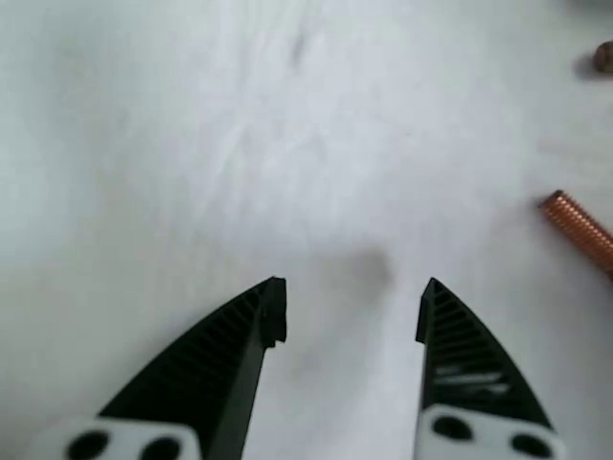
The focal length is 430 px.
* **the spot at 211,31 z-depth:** 15.4 centimeters
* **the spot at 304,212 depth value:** 14.4 centimeters
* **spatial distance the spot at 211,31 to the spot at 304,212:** 7.3 centimeters
